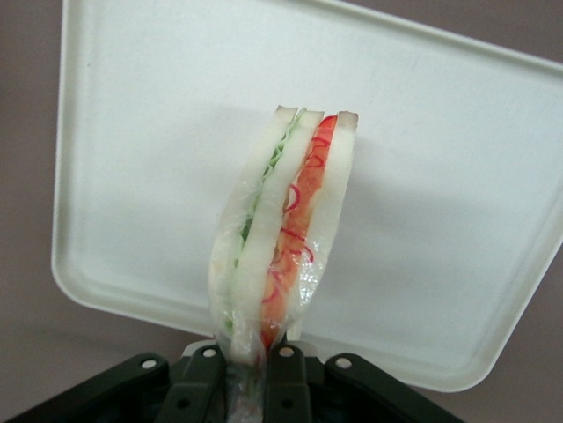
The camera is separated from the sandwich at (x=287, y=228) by 5.5 inches.
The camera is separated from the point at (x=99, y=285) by 11.6 inches.
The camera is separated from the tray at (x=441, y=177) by 9.9 inches.
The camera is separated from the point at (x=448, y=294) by 11.0 inches.
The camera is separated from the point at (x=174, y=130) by 9.9 inches.
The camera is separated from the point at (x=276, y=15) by 8.8 inches.
